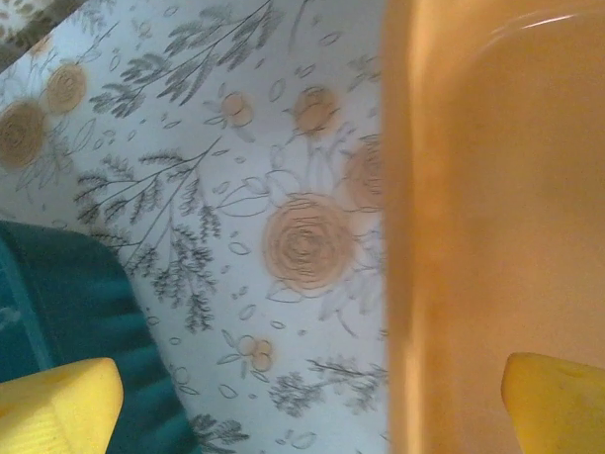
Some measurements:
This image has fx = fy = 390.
I'm trying to tell which is farther from the camera, the orange-yellow tray located at (482, 238) or point (72, 220). Point (72, 220)
What is the depth value of point (129, 7)? Roughly 0.196 m
How far apart are the orange-yellow tray located at (482, 238) and the teal tray located at (57, 308) in real space, point to point? Roughly 0.157 m
Which is farther from the spot the photo was taken from, point (5, 432) or the teal tray located at (57, 308)? The teal tray located at (57, 308)
Calculate the distance from point (72, 220) to point (373, 199). Roughly 0.156 m
What depth does the camera see point (373, 199) at? Roughly 0.153 m
Distance of point (477, 74) from the lens? Roughly 0.139 m
For this image, determine the depth of point (444, 130). Roughly 0.140 m
